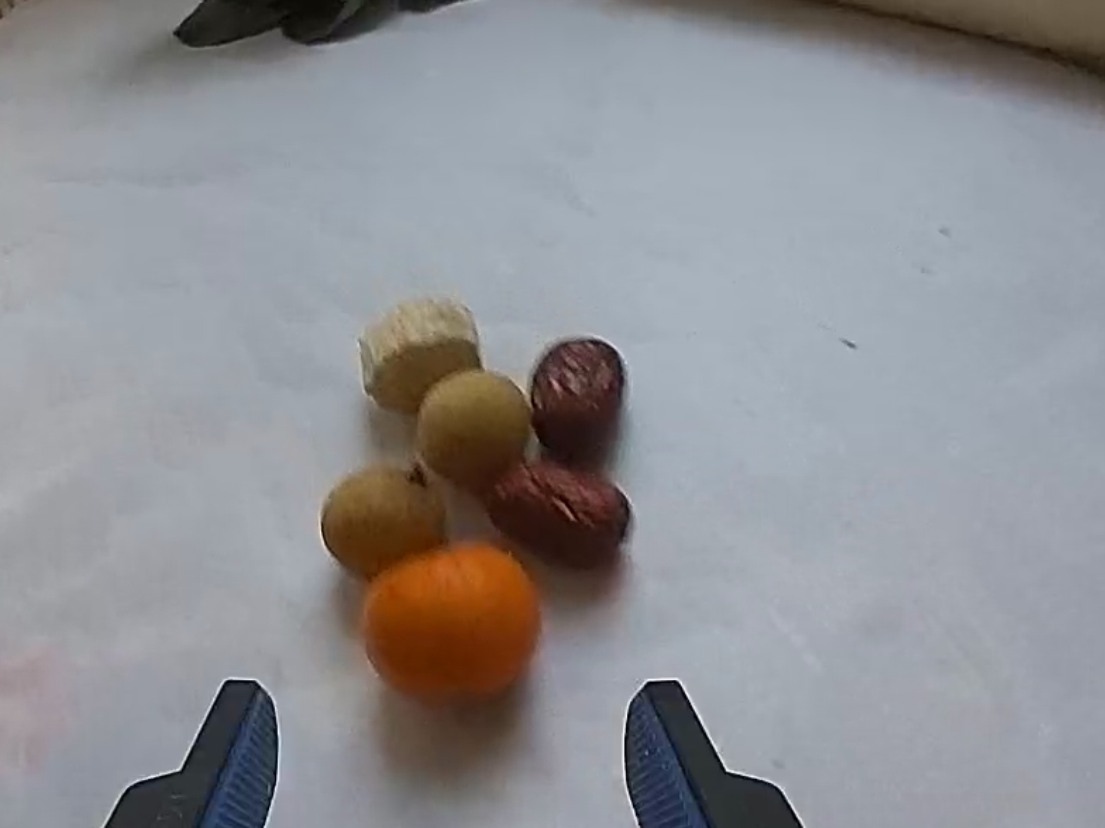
> Before I do anything, I need to know how wide the orange mandarin @ column 453, row 618 is. Report lengths in millimetres.
It's about 32 mm across.
